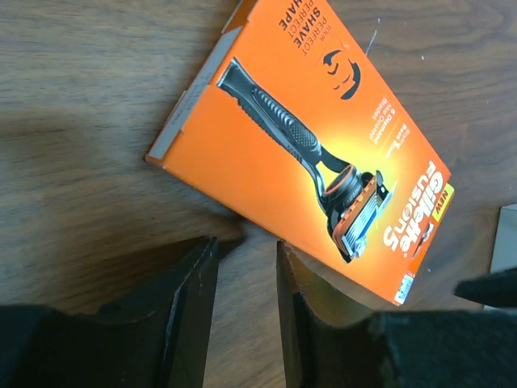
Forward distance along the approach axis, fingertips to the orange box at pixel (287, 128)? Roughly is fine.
3 cm.
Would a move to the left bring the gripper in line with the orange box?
No.
